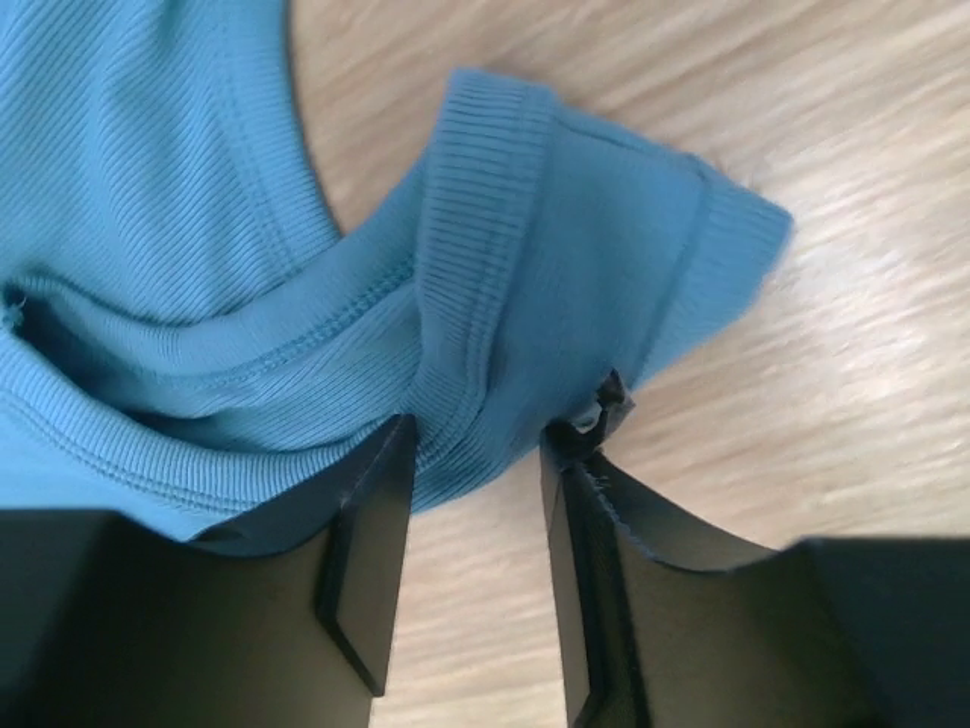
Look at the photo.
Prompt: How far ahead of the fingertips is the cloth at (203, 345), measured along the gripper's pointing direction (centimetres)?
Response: 2.2 centimetres.

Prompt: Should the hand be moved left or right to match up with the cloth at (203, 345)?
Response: My answer: left.

